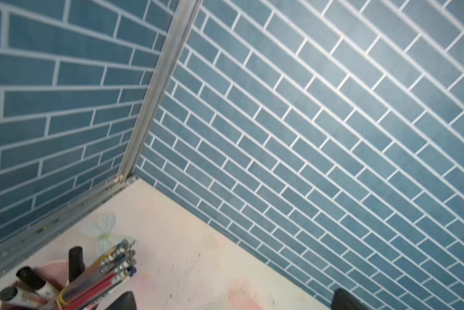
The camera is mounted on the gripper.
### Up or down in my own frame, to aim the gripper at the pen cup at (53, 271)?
Move the gripper down.

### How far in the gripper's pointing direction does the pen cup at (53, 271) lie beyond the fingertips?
0.124 metres or so.

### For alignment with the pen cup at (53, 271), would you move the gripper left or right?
My answer: left.

